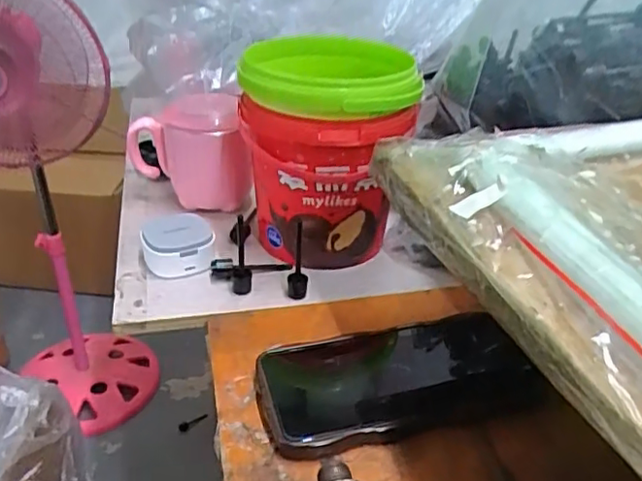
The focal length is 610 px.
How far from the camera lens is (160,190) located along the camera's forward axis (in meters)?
0.581

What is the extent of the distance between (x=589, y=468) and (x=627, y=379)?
0.170 meters

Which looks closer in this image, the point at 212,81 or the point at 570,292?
the point at 570,292

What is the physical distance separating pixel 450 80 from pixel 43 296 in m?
1.416

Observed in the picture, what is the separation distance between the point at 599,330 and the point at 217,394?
0.768 feet

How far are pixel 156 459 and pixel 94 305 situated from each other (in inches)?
24.50

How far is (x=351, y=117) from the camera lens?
1.360ft

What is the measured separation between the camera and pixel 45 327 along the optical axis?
1.504 meters

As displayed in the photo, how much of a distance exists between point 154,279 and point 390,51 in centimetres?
25.9

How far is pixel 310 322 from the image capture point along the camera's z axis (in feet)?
1.429

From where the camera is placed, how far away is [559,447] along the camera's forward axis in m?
0.336

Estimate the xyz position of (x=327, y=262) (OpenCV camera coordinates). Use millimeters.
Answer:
(5, 17, 482)

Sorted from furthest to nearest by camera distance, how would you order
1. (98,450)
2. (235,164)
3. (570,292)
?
(98,450) > (235,164) > (570,292)

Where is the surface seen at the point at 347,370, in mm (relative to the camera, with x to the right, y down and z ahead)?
(23, 116, 542)

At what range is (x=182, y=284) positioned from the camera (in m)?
0.470

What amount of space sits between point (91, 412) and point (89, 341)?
20.0cm

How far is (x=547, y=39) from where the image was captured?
0.488m

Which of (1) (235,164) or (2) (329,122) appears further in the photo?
(1) (235,164)

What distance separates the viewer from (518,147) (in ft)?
1.034

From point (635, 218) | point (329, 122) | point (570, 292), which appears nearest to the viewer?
point (570, 292)

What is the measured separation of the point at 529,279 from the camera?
238 mm

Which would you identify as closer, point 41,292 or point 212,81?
point 212,81

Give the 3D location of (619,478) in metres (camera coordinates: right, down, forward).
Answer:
(0.159, 0.127, 0.325)
